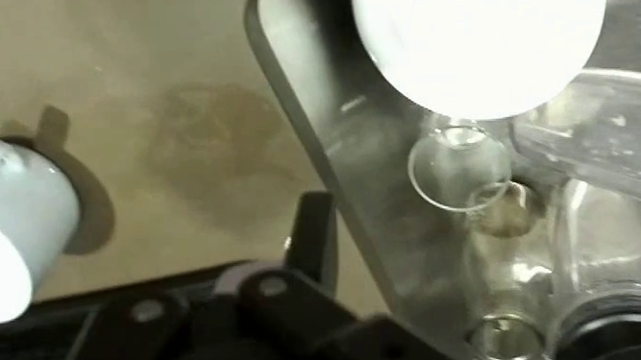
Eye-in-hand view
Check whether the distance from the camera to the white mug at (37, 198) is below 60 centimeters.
Yes.
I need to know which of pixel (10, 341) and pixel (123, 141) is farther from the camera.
Pixel (10, 341) is deeper.
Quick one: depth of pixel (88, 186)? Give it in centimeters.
46.5 centimeters from the camera.
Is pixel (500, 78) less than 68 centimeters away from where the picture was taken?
Yes.
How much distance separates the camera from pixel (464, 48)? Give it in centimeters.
Around 46.3 centimeters.
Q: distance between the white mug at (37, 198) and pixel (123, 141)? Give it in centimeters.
5.8 centimeters or so.
